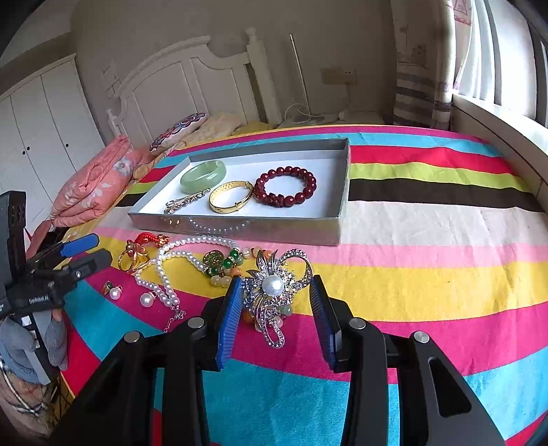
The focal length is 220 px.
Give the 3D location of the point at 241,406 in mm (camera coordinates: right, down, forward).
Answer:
(-21, 113, 98)

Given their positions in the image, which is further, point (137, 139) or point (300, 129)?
point (137, 139)

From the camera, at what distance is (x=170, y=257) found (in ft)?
0.711

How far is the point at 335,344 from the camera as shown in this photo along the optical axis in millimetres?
66

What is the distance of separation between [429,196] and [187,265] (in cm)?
26.8

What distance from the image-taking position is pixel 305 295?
5.95 inches

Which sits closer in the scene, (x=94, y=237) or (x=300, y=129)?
(x=94, y=237)

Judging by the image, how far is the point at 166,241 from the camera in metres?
0.236

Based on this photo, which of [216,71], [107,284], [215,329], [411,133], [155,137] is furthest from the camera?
[155,137]

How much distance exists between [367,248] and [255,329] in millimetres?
110

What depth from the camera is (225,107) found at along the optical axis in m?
1.125

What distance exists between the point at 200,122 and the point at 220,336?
1190 millimetres

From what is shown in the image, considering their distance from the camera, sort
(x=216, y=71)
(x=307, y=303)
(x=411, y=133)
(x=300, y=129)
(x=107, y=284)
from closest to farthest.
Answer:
(x=307, y=303)
(x=107, y=284)
(x=411, y=133)
(x=300, y=129)
(x=216, y=71)

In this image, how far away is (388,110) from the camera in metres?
0.884

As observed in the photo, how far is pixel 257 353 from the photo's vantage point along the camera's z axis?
126 millimetres

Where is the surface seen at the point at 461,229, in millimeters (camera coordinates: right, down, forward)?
(179, 4, 150)

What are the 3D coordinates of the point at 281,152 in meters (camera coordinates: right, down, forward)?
(0.011, -0.106, 0.316)

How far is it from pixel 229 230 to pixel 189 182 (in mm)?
143

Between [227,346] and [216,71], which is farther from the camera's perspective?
[216,71]

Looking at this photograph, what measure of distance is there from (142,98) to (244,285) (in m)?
1.731

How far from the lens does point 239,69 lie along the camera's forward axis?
0.941m

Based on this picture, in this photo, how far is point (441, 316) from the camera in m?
0.106

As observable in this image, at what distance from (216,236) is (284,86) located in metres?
1.060
